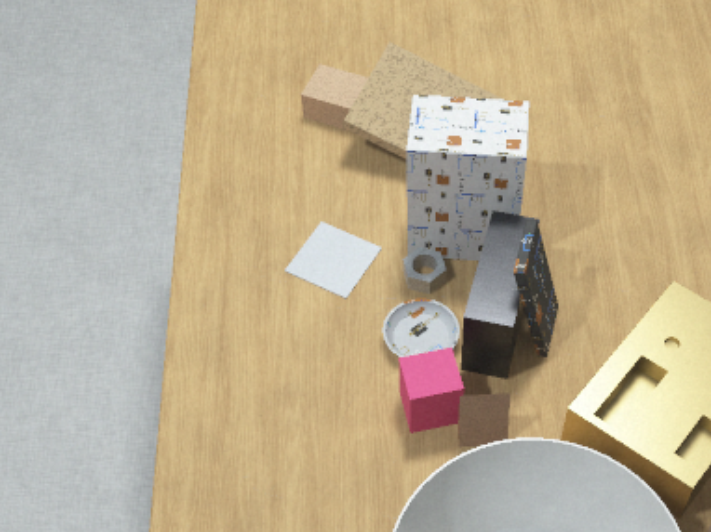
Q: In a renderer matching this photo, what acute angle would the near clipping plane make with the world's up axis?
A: around 53°
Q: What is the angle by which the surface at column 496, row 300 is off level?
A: around 0°
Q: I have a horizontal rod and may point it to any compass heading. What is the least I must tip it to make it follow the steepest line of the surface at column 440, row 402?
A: around 89°
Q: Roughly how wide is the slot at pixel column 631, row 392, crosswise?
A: around 28 mm
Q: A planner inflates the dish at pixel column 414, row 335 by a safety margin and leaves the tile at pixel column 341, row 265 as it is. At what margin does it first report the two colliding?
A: around 52 mm
